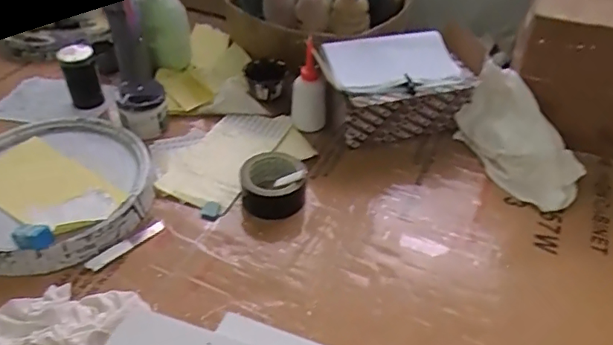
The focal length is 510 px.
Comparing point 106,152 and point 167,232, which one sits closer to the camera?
point 167,232

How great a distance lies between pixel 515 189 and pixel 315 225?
305 mm

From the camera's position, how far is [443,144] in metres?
0.846

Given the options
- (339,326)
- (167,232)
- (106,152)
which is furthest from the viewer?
(106,152)

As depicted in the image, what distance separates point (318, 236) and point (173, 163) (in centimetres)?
24.8

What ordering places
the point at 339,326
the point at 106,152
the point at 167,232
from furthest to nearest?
the point at 106,152 → the point at 167,232 → the point at 339,326

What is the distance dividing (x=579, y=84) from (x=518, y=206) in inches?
8.22

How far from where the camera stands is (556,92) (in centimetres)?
79.1

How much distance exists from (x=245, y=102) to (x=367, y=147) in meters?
0.226

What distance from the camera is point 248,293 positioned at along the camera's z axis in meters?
0.628

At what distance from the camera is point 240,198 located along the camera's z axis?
72.7cm

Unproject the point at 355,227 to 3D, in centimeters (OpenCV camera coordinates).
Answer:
(6.8, 7.7, 72.1)

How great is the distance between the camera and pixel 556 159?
2.545 ft

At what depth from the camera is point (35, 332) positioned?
1.832 ft

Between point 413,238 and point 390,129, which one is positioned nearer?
point 413,238

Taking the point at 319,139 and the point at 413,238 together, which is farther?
the point at 319,139

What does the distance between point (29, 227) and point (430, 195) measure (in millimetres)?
551

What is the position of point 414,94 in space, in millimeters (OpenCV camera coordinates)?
(165, -120, 784)

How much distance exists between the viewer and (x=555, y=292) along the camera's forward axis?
64.3 cm

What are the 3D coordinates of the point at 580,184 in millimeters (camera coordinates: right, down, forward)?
(410, 17, 769)

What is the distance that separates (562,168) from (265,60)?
0.502 meters

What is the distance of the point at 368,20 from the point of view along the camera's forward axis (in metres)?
0.861

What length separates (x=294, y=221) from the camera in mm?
728
